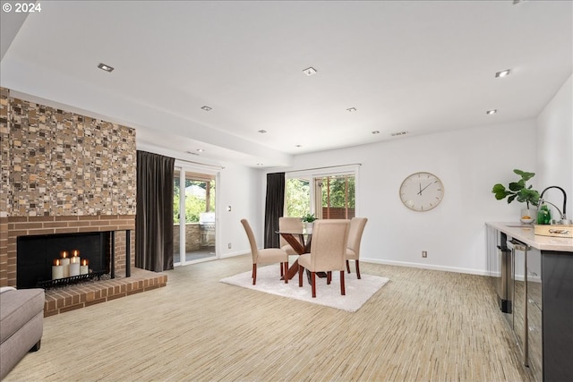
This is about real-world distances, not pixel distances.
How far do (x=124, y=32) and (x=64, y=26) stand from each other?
0.43m

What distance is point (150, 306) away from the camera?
3188mm

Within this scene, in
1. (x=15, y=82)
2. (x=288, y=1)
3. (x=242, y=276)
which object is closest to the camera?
(x=288, y=1)

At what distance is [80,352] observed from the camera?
85.1 inches

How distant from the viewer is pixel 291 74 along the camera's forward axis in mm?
2887

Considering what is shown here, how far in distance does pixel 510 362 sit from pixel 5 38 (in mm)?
4422

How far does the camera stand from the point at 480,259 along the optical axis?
4695mm

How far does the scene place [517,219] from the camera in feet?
14.6

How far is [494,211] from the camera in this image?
4.59 meters

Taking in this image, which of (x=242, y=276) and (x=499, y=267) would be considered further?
(x=242, y=276)

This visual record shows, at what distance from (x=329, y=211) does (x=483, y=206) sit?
9.79 ft

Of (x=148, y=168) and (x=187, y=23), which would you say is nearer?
(x=187, y=23)

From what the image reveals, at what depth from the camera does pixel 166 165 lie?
5.16m

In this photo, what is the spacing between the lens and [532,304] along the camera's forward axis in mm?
1823

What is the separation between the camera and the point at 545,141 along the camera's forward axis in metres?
3.84

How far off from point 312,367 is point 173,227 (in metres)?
4.07

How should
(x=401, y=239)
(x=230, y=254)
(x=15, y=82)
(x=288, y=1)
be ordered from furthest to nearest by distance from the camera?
1. (x=230, y=254)
2. (x=401, y=239)
3. (x=15, y=82)
4. (x=288, y=1)

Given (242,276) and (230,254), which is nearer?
(242,276)

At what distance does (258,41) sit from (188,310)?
2774mm

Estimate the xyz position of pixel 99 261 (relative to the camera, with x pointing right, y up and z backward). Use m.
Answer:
(-2.61, -0.99, -3.92)

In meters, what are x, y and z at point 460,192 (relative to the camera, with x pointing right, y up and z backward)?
(3.03, -0.03, -4.89)

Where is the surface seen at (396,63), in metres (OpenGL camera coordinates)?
(1.05, 1.21, -2.68)

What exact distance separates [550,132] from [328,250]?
3.27 meters
